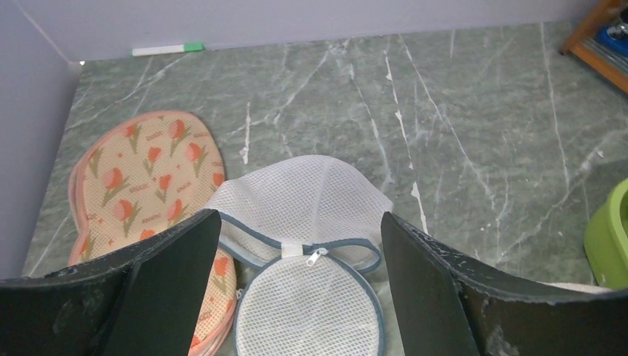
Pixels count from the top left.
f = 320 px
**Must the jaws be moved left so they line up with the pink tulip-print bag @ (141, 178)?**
yes

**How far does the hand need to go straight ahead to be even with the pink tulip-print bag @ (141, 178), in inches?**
7.1 inches

